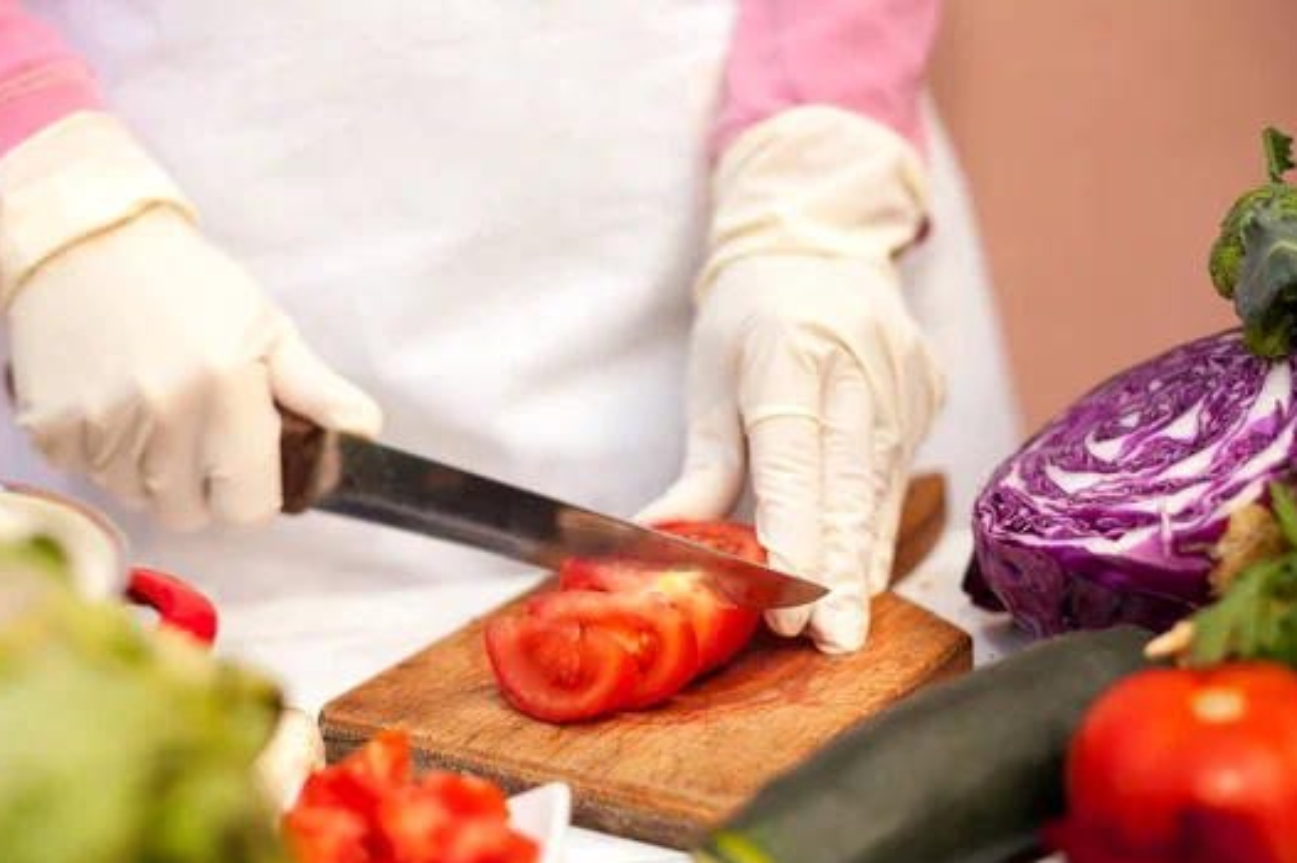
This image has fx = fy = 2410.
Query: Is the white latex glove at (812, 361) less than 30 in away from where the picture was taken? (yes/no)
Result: no
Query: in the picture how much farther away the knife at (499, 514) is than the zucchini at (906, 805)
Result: 8.0 in
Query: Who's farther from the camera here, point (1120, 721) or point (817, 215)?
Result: point (817, 215)
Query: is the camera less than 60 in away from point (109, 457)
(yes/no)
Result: yes
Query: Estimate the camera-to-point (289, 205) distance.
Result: 40.3 in
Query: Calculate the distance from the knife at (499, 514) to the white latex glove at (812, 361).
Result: 5.7 in
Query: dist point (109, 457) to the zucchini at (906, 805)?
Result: 14.8 in
